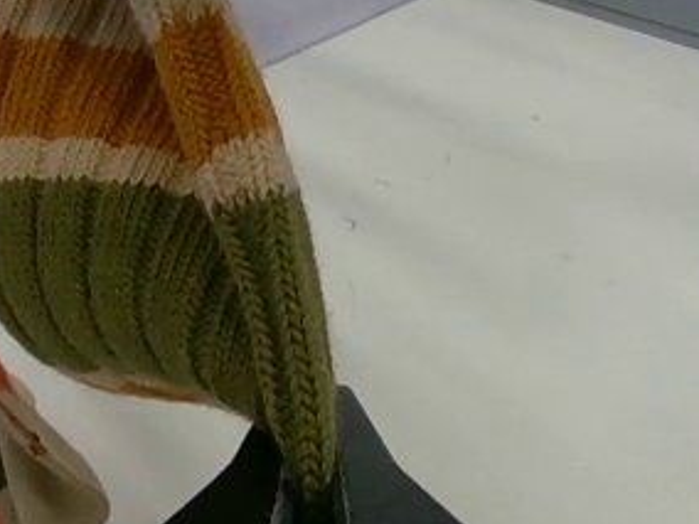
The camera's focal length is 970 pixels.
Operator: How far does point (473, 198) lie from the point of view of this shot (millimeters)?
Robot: about 546 millimeters
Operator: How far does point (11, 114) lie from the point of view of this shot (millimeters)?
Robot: about 130 millimeters
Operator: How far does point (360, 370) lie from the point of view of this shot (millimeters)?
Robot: about 442 millimeters
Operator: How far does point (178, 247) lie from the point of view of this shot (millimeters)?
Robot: about 124 millimeters
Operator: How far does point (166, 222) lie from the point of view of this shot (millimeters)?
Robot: about 124 millimeters
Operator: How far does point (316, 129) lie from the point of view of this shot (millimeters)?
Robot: about 629 millimeters
